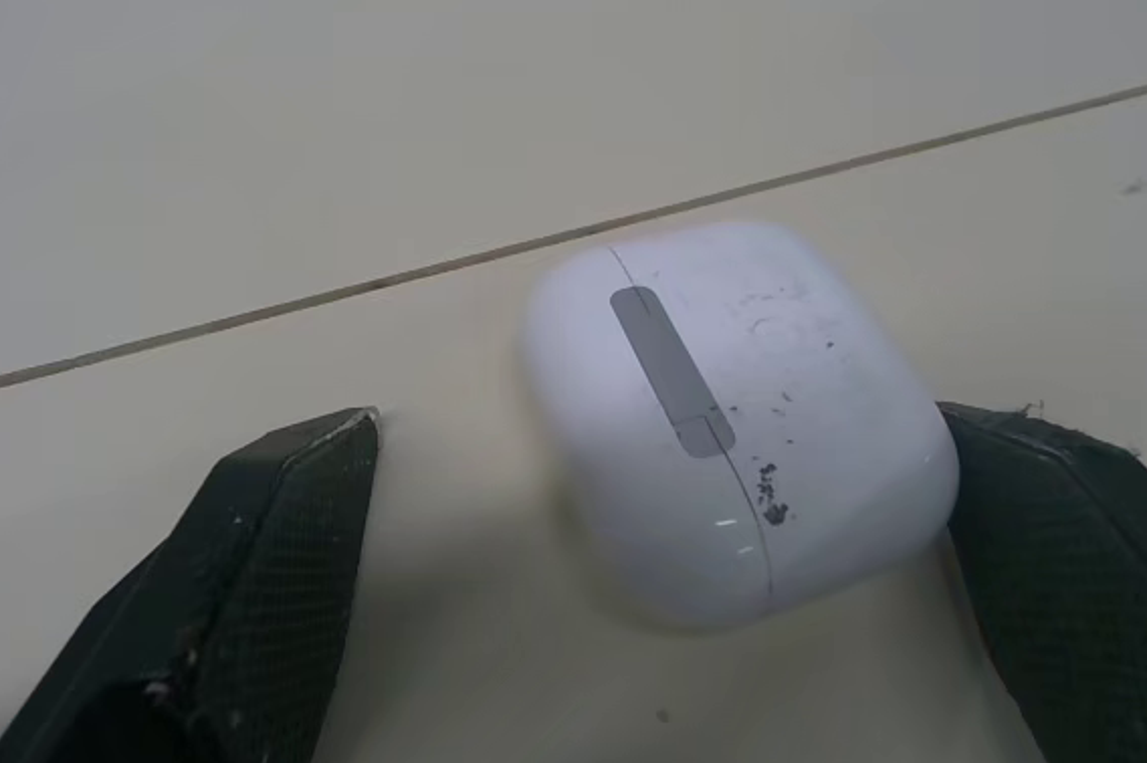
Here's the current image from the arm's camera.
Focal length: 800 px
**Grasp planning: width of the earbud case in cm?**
4.3

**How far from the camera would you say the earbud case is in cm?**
8.5

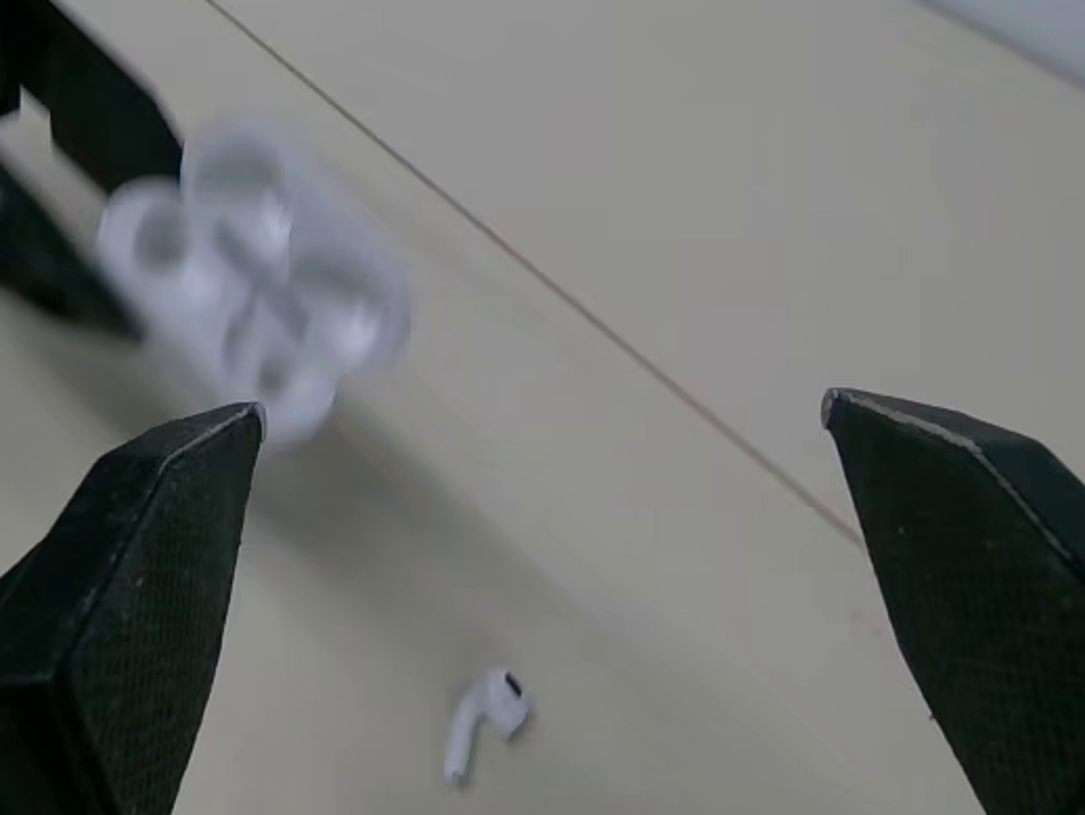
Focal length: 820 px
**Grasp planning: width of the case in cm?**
4.3

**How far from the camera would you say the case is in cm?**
15.0

